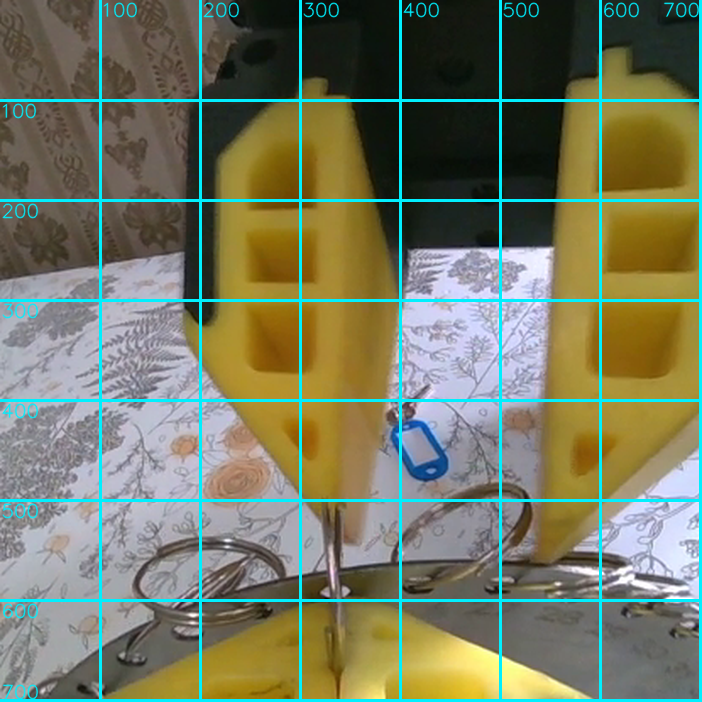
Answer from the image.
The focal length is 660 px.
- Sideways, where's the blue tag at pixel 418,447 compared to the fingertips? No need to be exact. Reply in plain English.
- The side offset from the fingertips to the blue tag at pixel 418,447 works out to 48mm to the right.
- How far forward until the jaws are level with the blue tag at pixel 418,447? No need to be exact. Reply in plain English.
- Ignoring sideways offset, the blue tag at pixel 418,447 is ahead of the fingertips along the approach axis by 248mm.
